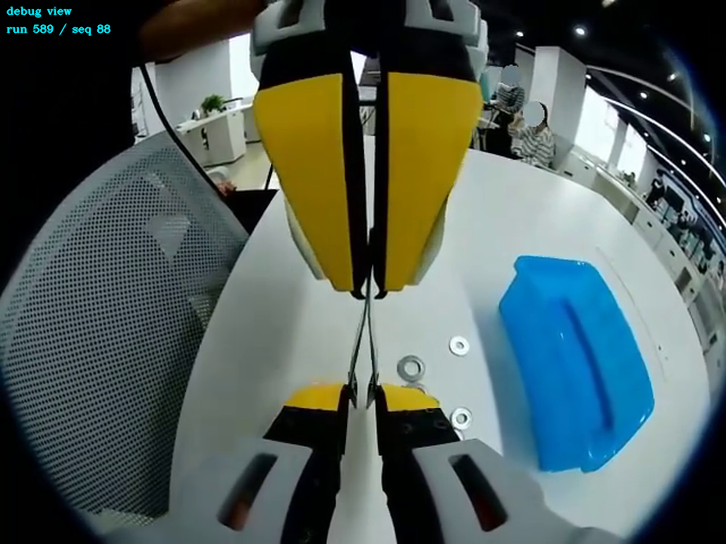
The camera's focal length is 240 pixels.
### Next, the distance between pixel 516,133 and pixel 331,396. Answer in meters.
2.30

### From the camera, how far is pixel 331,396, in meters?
0.09

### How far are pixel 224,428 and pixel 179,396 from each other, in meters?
0.08

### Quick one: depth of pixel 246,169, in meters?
2.34

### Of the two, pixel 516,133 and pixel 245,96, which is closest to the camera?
pixel 516,133

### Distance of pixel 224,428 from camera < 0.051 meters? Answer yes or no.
No.

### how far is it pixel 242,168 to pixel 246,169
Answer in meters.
0.12

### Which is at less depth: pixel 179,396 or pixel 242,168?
pixel 179,396

